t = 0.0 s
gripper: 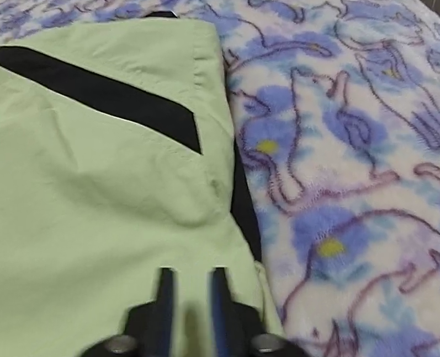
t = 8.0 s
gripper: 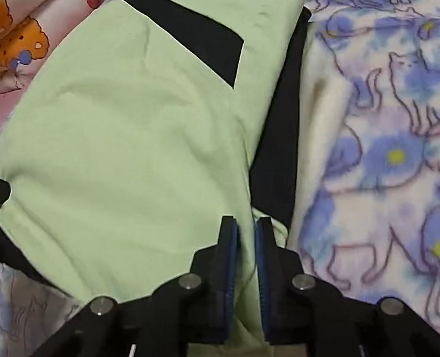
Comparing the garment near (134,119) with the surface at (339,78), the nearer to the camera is the garment near (134,119).
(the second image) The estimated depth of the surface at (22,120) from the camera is 20.1 cm.
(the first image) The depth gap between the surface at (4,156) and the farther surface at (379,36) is 9.2 cm.
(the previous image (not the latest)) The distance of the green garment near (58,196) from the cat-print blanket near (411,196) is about 22.1 cm.
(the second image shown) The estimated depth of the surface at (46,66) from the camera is 23.5 cm.
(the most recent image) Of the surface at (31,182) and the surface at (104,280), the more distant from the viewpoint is the surface at (31,182).
